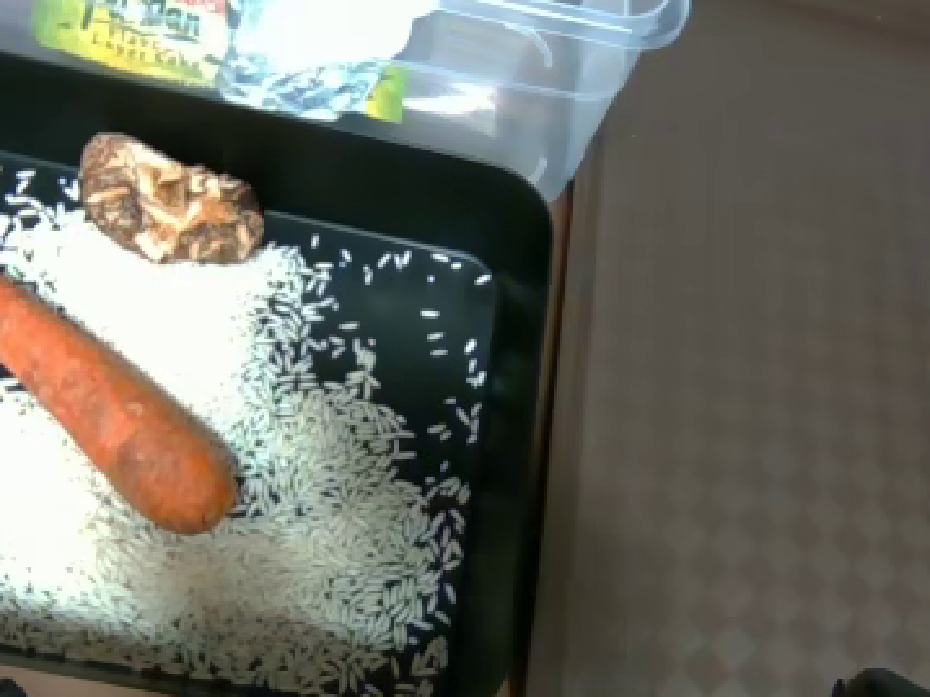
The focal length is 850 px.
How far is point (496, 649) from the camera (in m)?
0.23
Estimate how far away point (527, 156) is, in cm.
30.8
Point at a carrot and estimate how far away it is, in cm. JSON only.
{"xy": [151, 446], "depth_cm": 23.6}
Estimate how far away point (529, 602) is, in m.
0.26
